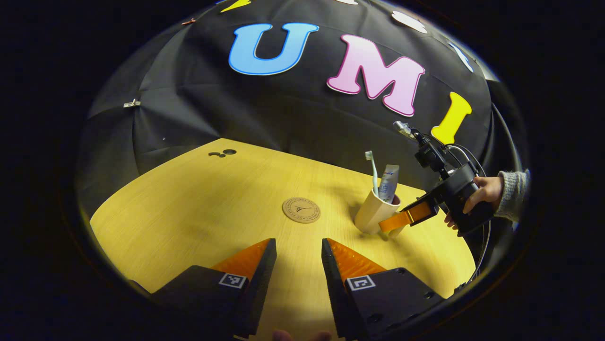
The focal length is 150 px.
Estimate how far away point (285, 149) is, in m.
0.652
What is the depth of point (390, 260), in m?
0.229
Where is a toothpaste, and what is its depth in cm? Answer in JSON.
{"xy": [388, 184], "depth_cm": 30.4}
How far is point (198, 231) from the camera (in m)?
0.201
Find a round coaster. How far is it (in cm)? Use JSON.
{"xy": [301, 210], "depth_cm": 33.8}
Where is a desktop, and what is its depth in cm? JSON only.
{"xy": [199, 199], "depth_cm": 27.6}
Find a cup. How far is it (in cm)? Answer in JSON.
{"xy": [376, 212], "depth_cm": 28.7}
